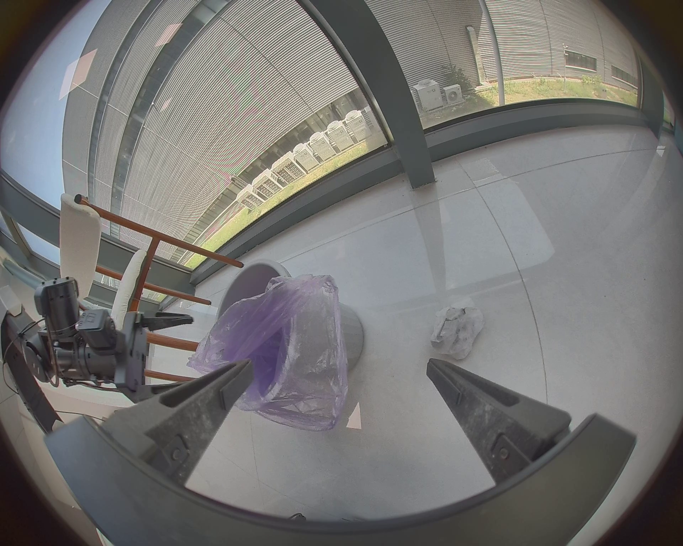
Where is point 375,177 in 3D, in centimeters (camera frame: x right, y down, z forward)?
(10.1, -27.1, 47.5)

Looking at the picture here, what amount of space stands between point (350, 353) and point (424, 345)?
0.475ft

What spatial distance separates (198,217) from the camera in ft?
2.168

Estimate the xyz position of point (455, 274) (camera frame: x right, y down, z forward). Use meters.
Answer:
(0.226, 0.000, 0.323)

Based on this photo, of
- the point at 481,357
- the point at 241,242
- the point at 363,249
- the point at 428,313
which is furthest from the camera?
the point at 241,242

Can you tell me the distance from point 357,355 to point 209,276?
1.017 metres

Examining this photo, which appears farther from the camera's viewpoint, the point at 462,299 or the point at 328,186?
the point at 328,186

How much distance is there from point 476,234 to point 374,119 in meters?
0.379

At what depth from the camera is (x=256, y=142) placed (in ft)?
1.401

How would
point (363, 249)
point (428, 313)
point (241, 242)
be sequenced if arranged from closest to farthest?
point (428, 313)
point (363, 249)
point (241, 242)

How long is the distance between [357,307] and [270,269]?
0.230 meters

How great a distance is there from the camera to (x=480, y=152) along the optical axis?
348mm

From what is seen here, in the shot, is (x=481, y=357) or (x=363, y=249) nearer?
(x=481, y=357)

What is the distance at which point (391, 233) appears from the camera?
42.9cm

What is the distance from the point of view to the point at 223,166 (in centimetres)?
48.0

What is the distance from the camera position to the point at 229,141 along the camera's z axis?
408mm

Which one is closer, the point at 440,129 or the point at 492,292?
the point at 492,292

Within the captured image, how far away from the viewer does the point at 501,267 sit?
0.892 ft

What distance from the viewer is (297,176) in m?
0.555

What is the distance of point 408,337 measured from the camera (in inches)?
13.44

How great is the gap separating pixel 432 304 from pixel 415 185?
29.3 cm

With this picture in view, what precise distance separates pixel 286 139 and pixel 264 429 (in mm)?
863

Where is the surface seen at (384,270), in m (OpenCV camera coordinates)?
(0.102, -0.008, 0.412)
